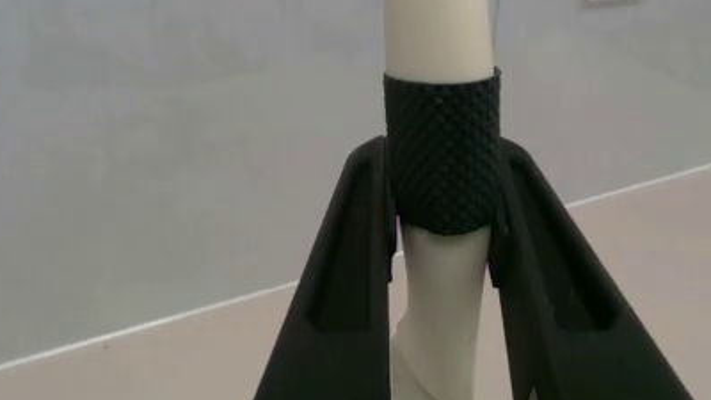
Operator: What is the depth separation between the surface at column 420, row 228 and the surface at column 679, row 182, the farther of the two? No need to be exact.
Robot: In this image, the surface at column 679, row 182 is behind the surface at column 420, row 228 by roughly 66cm.
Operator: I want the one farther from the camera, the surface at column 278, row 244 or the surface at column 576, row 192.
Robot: Given the surface at column 278, row 244 and the surface at column 576, row 192, the farther one from the lens is the surface at column 576, row 192.
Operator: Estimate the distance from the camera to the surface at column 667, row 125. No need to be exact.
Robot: In this image, the depth of the surface at column 667, row 125 is roughly 70cm.
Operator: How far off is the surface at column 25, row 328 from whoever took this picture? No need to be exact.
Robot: The camera is separated from the surface at column 25, row 328 by 52cm.
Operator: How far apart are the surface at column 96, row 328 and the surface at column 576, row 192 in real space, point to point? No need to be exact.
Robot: The actual distance between the surface at column 96, row 328 and the surface at column 576, row 192 is close to 56cm.
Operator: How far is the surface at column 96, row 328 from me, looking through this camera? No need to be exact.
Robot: Along the camera's viewing axis, the surface at column 96, row 328 is 55cm out.
